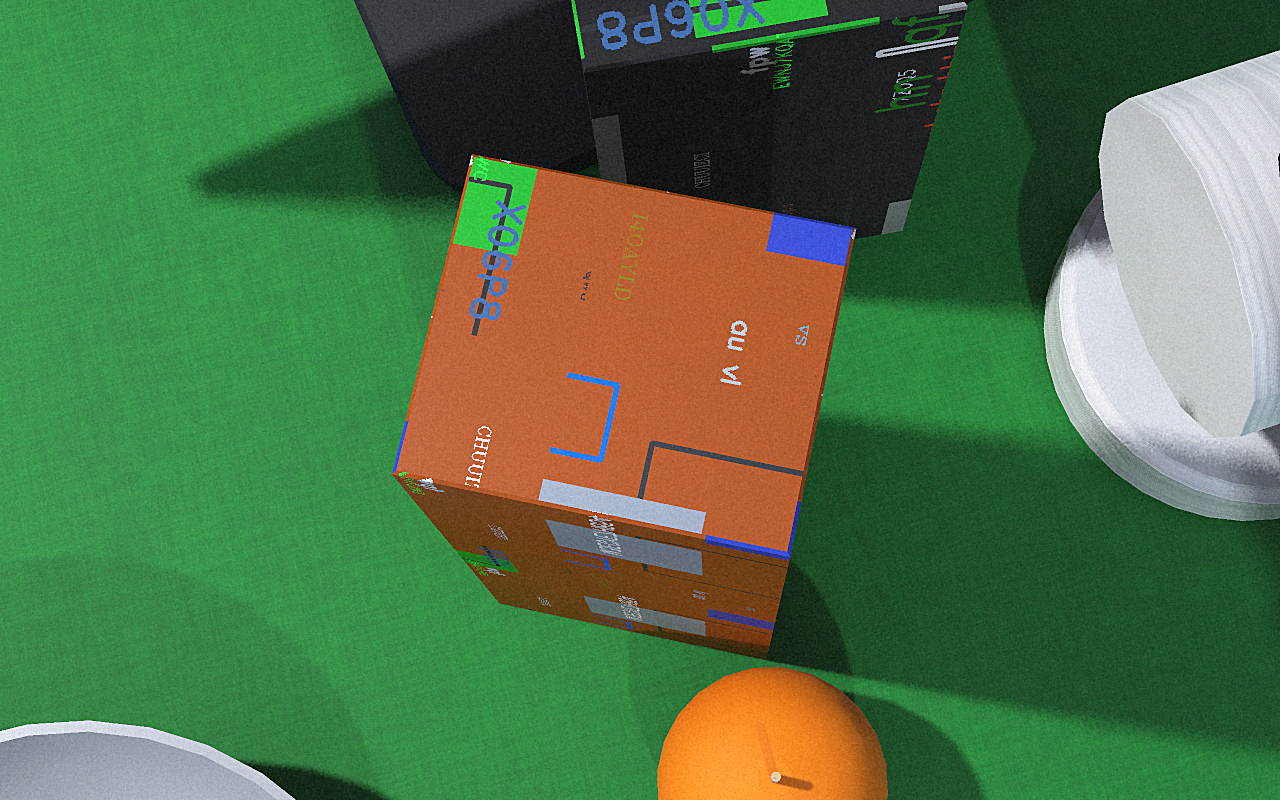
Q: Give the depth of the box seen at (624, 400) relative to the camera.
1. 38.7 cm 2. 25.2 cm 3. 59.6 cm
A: 1
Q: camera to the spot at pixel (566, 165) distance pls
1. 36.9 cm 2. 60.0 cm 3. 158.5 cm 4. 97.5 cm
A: 2
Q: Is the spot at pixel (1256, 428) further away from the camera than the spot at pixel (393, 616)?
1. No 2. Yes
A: 1
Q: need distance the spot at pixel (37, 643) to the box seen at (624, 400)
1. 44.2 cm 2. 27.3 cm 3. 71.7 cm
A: 2
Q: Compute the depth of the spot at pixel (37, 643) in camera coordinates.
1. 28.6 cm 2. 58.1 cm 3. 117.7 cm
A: 2
